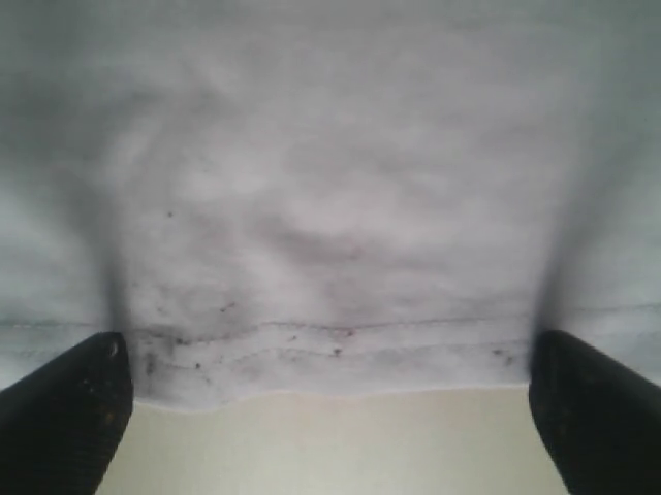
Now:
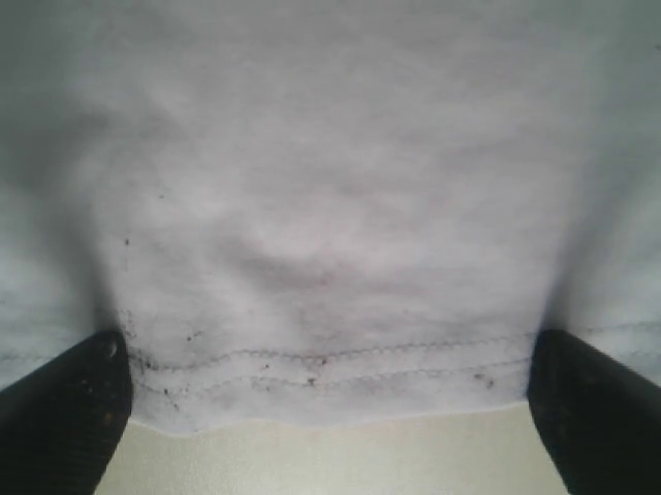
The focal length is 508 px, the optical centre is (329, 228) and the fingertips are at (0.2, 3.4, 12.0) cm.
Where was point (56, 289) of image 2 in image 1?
[93, 262]
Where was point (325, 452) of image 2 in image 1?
[346, 421]
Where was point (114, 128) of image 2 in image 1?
[163, 103]
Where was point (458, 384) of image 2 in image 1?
[478, 358]
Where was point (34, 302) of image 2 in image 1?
[72, 274]
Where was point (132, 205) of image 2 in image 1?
[177, 179]
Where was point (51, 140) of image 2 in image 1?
[102, 114]
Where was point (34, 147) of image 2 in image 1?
[85, 120]
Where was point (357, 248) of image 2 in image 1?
[385, 225]
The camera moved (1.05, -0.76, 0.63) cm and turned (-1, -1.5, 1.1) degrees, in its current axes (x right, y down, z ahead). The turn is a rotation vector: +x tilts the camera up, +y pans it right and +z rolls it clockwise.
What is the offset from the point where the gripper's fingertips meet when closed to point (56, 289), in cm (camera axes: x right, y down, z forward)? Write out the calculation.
Same point in image 1: (93, 262)
Lens distortion: small
Corrected for the turn = (93, 262) rotated by (1, 1.5, -1.1) degrees = (110, 257)
Disparity in x = 110 - 56 = 54 px
Pixels from centre = 110 - 329 = -219 px
Depth = (focal length × move right - pixels from centre × move ahead) / disparity = (508 × 1.05 - (-219) × 0.63) / 54 = (533.4 - (-137.97)) / 54 = 671.37 / 54 = 12.4 cm
Right of the camera = (x - centre x) × depth / focal length = (56 - 329) × 12.4 / 508 = -6.7 cm
Down from the camera = (y - centre y) × depth / focal length = (289 - 228) × 12.4 / 508 = 1.5 cm
Offset = (right, down, depth) - fingertips = (-6.7, 1.5, 12.4) - (0.2, 3.4, 12.0) = (-6.9, -1.9, 0.4) cm
Would closing now pinch that exact spot? no
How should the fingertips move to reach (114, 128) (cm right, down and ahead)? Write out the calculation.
Same point in image 1: (163, 103)
Lens distortion: small
Corrected for the turn = (163, 103) rotated by (1, 1.5, -1.1) degrees = (174, 98)
Disparity in x = 174 - 114 = 60 px
Pixels from centre = 174 - 329 = -155 px
Depth = (focal length × move right - pixels from centre × move ahead) / disparity = (508 × 1.05 - (-155) × 0.63) / 60 = (533.4 - (-97.65)) / 60 = 631.05 / 60 = 10.5 cm
Right of the camera = (x - centre x) × depth / focal length = (114 - 329) × 10.5 / 508 = -4.4 cm
Down from the camera = (y - centre y) × depth / focal length = (128 - 228) × 10.5 / 508 = -2.1 cm
Offset = (right, down, depth) - fingertips = (-4.4, -2.1, 10.5) - (0.2, 3.4, 12.0) = (-4.6, -5.5, -1.5) cm
Would closing now pinch that exact spot? no
